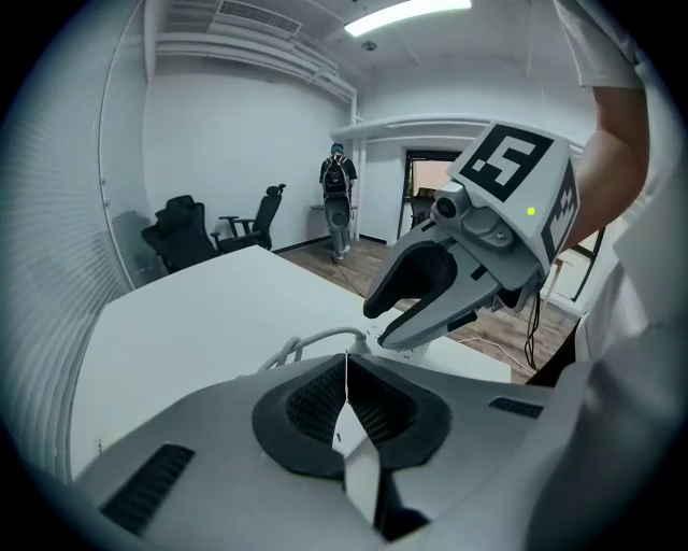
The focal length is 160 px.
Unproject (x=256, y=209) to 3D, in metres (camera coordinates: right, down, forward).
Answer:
(-1.277, -0.928, 2.054)

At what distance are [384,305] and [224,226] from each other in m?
2.420

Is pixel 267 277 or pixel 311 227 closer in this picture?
pixel 267 277

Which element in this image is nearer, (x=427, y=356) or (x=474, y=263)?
(x=474, y=263)

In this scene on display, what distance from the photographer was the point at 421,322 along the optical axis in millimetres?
99

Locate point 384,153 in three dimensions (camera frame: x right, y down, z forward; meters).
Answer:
(0.717, -2.222, 2.520)

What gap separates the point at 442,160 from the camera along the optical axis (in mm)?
2177

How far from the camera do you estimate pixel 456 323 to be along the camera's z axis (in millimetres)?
91

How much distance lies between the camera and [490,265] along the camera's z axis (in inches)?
3.14

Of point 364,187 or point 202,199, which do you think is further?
point 364,187

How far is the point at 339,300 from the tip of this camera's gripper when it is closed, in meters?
0.217

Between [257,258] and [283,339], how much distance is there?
34.9 centimetres

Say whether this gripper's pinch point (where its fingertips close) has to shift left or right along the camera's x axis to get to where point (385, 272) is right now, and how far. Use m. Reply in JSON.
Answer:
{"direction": "right", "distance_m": 0.029}

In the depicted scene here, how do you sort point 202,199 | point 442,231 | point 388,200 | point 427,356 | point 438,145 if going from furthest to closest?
point 388,200, point 438,145, point 202,199, point 427,356, point 442,231

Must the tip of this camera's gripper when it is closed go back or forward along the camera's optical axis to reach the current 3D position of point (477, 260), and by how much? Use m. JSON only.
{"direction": "back", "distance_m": 0.022}

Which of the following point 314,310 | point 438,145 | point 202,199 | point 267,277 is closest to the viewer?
point 314,310

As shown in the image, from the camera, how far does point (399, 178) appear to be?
2.584 metres

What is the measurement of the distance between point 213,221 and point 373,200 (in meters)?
2.713

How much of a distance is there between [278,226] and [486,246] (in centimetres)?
273.0

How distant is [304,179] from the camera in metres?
2.450

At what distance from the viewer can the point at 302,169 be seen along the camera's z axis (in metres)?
2.350

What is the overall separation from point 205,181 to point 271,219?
3.224 feet

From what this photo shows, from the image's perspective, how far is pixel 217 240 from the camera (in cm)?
144.8

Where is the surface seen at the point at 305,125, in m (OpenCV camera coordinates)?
(-0.643, -2.422, 2.032)

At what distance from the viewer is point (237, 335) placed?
22.7cm

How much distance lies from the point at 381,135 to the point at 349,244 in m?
2.117

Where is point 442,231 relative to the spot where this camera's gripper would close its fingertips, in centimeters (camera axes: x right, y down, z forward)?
(7.2, -8.8, 1.0)
